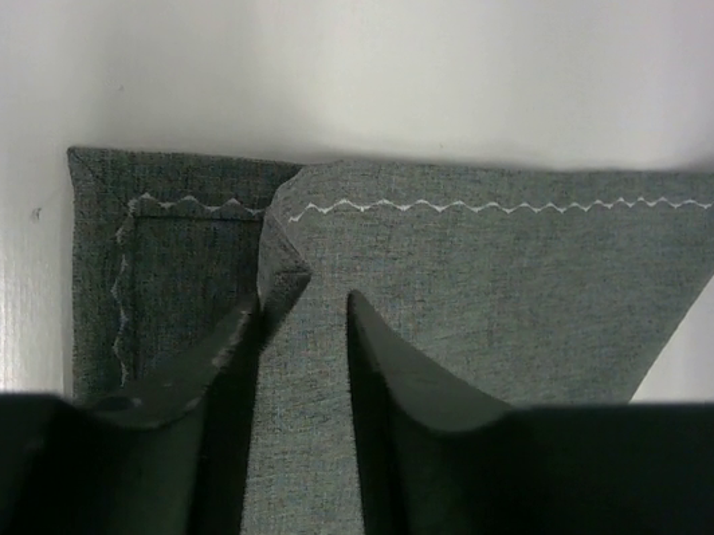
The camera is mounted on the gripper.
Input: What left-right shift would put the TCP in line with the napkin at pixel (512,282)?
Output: 12.1 cm right
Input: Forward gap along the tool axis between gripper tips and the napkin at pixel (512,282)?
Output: about 8.8 cm
